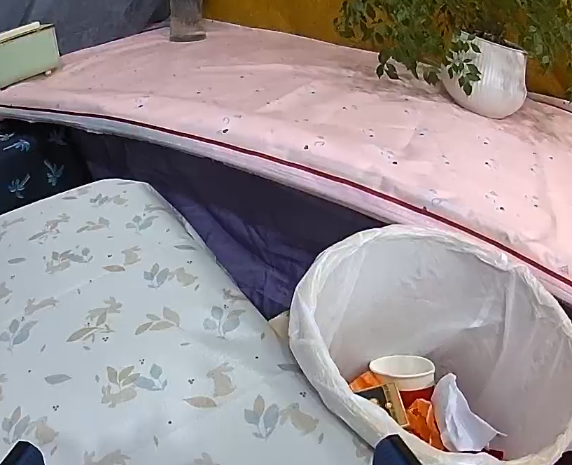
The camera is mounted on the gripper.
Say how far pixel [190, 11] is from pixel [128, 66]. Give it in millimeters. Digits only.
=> 334
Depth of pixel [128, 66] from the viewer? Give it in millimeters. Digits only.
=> 810
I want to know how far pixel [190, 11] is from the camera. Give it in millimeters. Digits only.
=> 1024
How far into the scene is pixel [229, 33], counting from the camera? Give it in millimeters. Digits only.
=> 1139
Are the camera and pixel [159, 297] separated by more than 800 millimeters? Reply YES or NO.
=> NO
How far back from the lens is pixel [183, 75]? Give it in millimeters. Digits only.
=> 741
